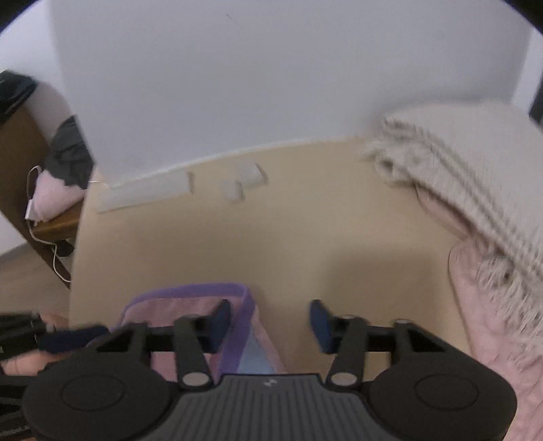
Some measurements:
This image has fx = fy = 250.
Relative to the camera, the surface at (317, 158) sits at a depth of 30 cm.
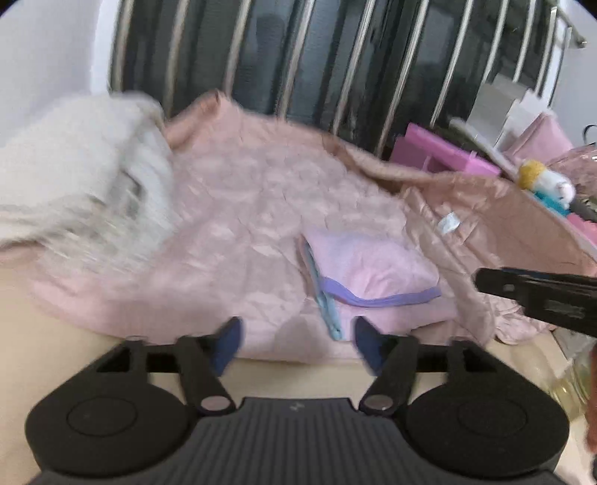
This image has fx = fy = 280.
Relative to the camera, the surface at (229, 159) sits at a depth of 47 cm.
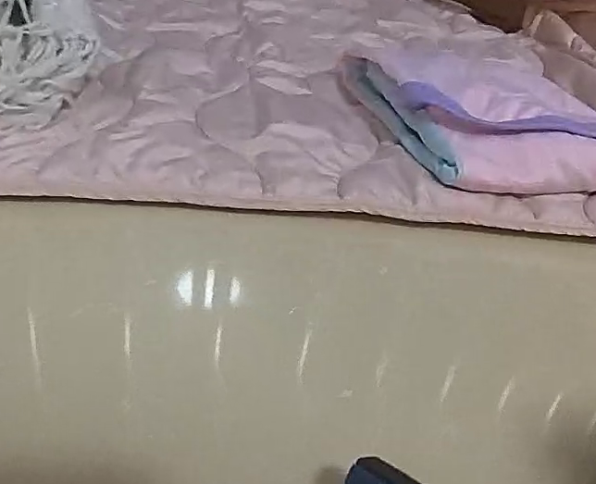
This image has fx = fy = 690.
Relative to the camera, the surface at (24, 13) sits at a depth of 32 cm.
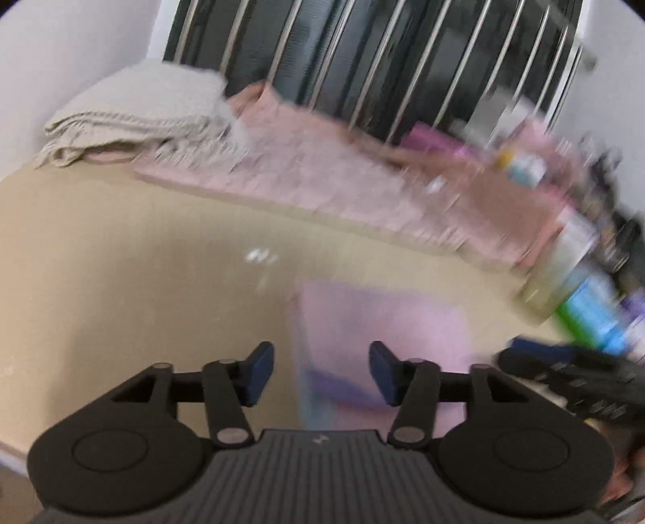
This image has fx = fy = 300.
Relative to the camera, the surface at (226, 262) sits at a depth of 25 cm.
